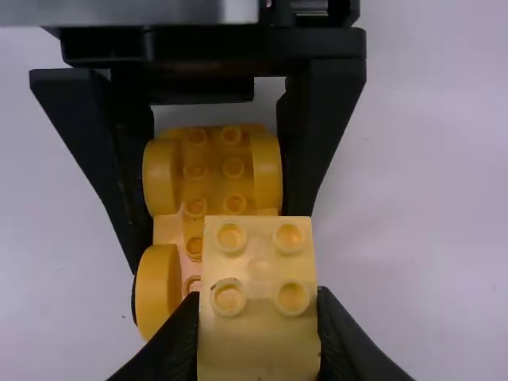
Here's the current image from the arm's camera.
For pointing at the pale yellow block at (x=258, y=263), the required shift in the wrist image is up.
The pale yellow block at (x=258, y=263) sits 9.0 centimeters from the camera.
